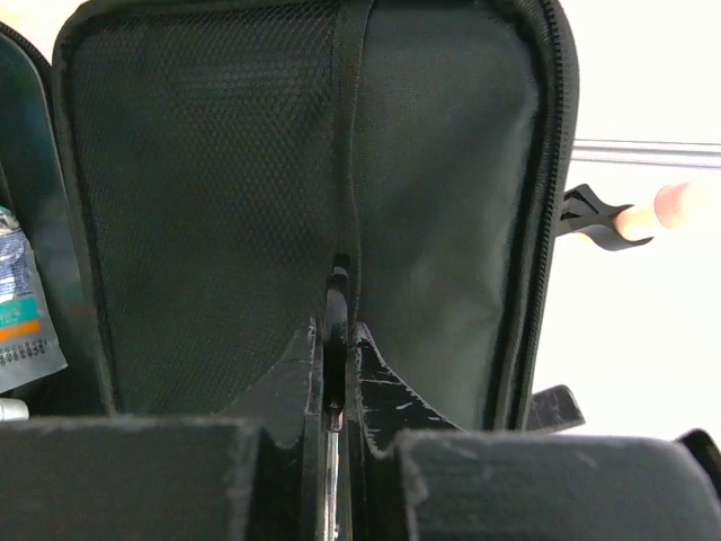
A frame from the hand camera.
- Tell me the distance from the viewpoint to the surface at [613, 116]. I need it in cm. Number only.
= 73.0
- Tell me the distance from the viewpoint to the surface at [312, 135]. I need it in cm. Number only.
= 15.2
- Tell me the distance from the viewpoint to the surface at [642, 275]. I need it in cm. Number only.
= 78.0
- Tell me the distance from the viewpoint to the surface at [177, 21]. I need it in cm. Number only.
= 15.0
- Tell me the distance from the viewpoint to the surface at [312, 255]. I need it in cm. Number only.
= 16.5
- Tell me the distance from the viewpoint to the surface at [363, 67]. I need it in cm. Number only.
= 14.3
